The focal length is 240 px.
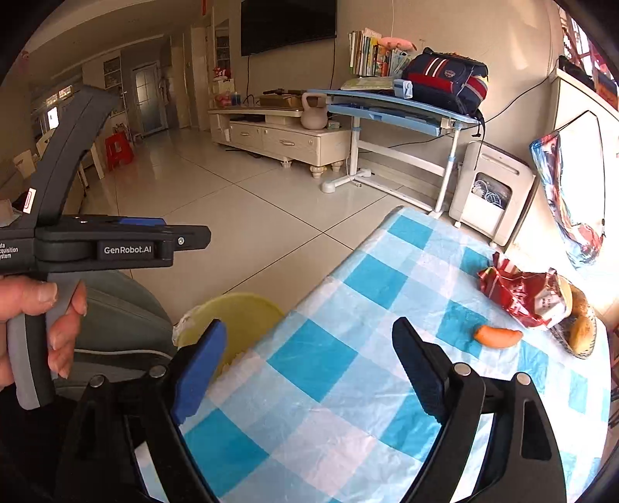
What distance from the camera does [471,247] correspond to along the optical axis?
0.948ft

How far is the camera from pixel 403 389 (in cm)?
16.3

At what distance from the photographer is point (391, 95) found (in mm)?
751

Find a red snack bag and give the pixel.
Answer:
(522, 294)

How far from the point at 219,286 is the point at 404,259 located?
69.7 cm

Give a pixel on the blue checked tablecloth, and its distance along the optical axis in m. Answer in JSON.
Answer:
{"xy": [348, 341], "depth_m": 0.198}

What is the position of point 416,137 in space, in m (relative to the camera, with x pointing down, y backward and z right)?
(-0.716, -1.158, 0.624)

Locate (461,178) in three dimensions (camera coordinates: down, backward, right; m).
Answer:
(-0.385, -0.916, 0.720)

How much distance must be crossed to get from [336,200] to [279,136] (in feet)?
2.15

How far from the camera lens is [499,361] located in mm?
167

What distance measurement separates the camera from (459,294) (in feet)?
0.76

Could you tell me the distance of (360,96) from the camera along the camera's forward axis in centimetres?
82.7

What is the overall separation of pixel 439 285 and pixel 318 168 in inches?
51.63

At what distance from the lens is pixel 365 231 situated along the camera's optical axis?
104.2 centimetres

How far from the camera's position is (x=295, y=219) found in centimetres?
111.1

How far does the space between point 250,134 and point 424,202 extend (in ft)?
4.59

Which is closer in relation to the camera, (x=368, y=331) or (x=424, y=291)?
(x=368, y=331)

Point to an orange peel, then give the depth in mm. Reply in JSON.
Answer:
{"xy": [497, 337], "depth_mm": 172}

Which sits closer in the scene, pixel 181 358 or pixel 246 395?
pixel 181 358

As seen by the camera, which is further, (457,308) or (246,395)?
(457,308)
